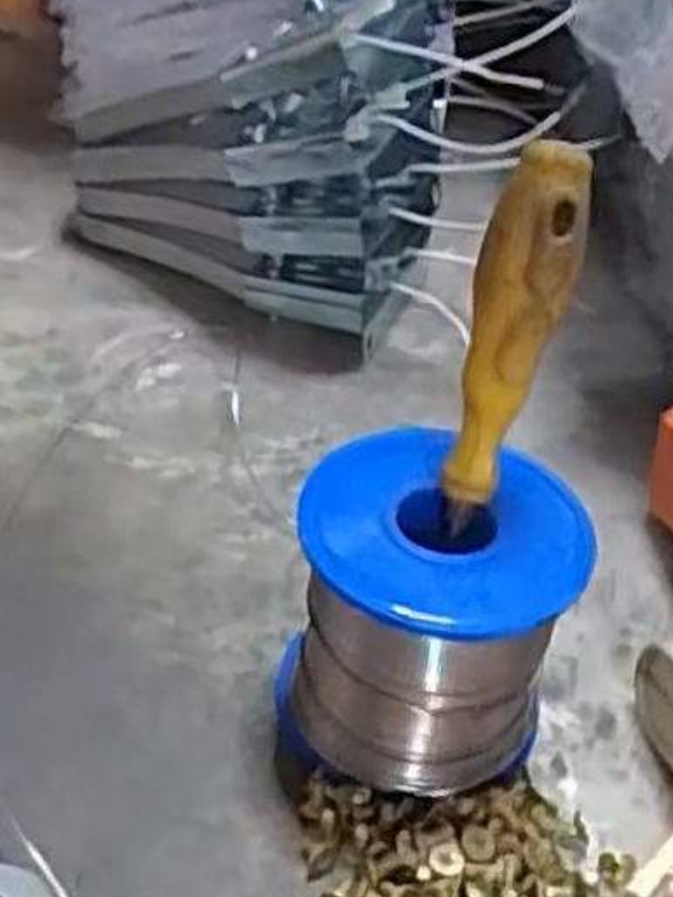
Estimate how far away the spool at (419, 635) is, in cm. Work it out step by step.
Opposite edges: (435, 427), (435, 798)
Physical size ≈ 8.8 cm
Size in the image = 798 - 427 = 371 px
Focal length ≈ 1250 px
Depth = focal length × physical size / size in the image = 1250 × 8.8 / 371 = 29.6 cm
